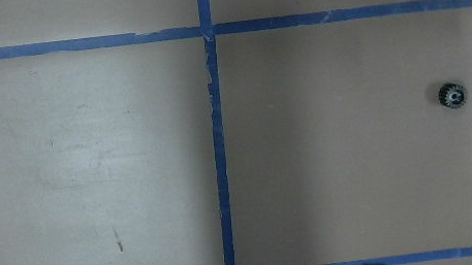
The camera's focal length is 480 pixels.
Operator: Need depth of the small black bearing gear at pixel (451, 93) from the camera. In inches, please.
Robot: About 16.7in from the camera.
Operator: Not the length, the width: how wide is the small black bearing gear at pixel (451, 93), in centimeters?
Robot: I'd put it at 2.4cm.
